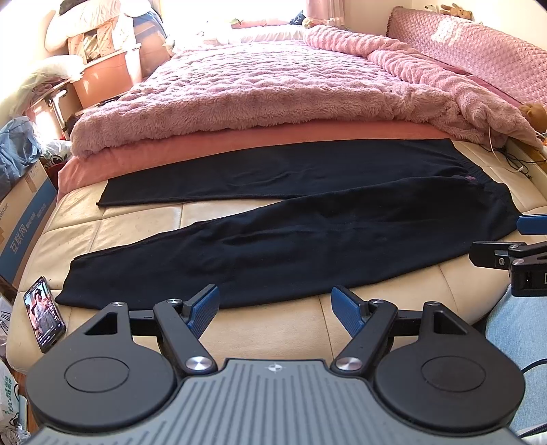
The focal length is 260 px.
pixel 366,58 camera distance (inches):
48
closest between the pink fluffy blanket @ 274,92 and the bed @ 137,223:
bed
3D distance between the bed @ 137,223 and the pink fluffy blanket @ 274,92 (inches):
17
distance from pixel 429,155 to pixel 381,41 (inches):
42
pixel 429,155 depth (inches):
20
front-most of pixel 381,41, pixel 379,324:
pixel 379,324
